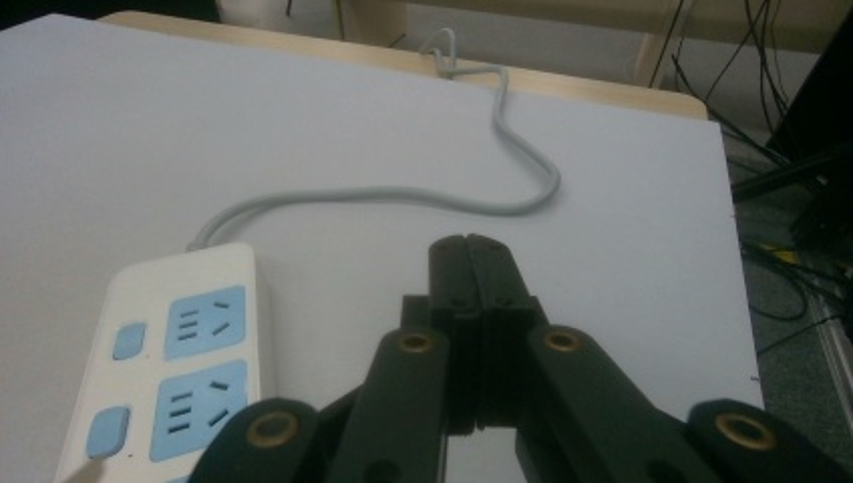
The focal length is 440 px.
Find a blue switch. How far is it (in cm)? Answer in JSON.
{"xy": [107, 429], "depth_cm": 16.0}
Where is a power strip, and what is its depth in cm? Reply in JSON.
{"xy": [180, 367], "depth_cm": 18.0}
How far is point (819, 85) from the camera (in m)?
1.36
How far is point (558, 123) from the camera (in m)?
0.37
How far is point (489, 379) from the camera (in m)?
0.08
